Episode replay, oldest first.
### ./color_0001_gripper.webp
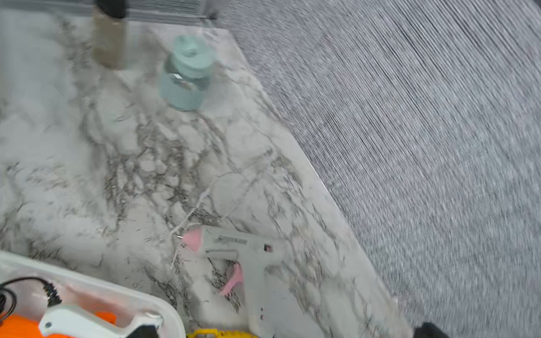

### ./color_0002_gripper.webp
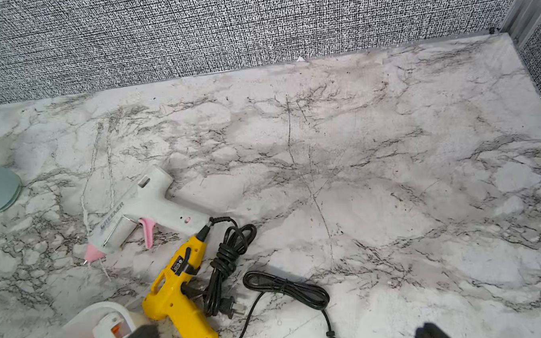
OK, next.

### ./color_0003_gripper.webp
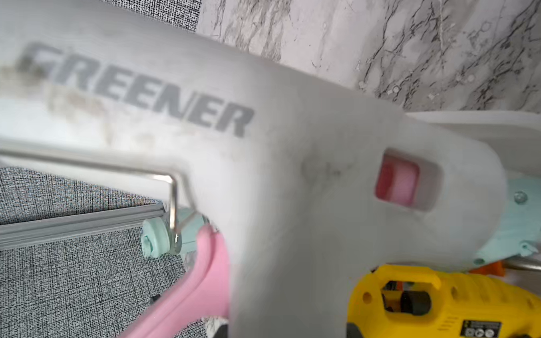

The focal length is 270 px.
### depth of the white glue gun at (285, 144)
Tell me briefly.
0.061 m from the camera.

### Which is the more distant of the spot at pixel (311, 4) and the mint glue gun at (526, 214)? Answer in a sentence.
I'd go with the spot at pixel (311, 4).

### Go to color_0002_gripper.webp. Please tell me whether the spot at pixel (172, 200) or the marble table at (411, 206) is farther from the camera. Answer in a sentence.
The spot at pixel (172, 200) is further.

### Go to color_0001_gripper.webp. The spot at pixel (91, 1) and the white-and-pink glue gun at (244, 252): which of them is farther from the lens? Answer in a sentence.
The spot at pixel (91, 1) is more distant.

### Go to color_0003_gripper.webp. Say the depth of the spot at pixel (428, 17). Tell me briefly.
Close to 0.199 m.

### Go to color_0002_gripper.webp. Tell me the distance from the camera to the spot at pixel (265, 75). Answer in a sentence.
The spot at pixel (265, 75) sits about 0.533 m away.

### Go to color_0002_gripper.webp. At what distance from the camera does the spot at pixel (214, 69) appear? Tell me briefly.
Depth: 0.571 m.

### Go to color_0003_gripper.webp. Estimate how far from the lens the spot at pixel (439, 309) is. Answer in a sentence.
It's about 0.107 m away.

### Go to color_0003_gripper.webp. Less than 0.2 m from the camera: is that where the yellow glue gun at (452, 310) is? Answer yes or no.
Yes

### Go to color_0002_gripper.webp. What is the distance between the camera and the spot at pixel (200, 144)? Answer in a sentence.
The spot at pixel (200, 144) sits about 0.490 m away.

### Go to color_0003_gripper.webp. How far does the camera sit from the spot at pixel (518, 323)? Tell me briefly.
Estimated at 0.111 m.

